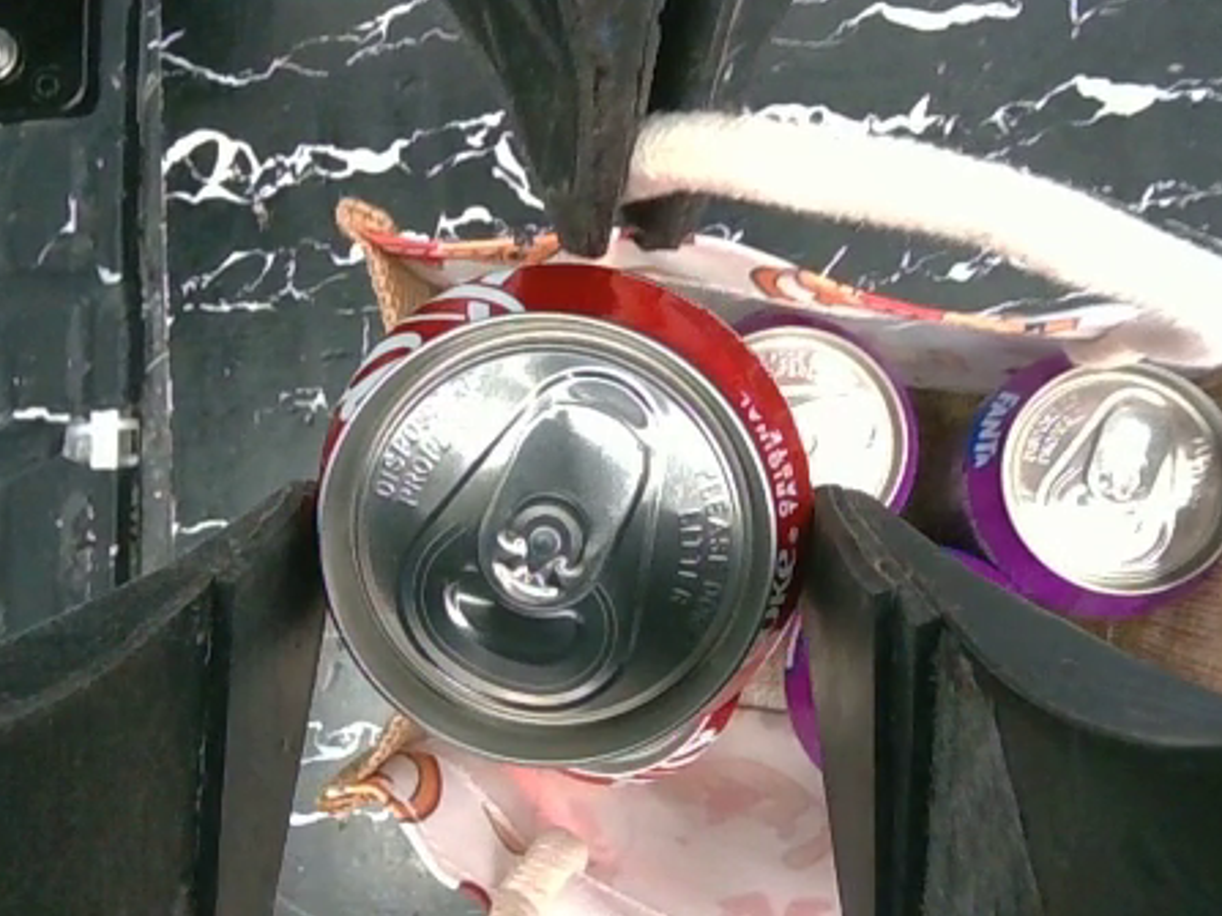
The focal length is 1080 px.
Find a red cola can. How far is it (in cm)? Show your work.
Pixel: (564, 485)
Edges: (522, 764), (601, 270)
Apparent size = sqrt((601 - 522)**2 + (764 - 270)**2) = 500 px
Actual size ~ 6.1 cm
Depth = focal length * actual size / apparent size = 1080 * 6.1 / 500 = 13.2 cm
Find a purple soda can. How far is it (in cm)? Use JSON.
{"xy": [857, 422], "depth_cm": 25.2}
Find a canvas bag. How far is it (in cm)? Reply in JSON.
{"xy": [679, 887], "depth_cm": 25.9}
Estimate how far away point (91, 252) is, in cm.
39.2
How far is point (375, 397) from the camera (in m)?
0.127
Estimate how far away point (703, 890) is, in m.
0.264
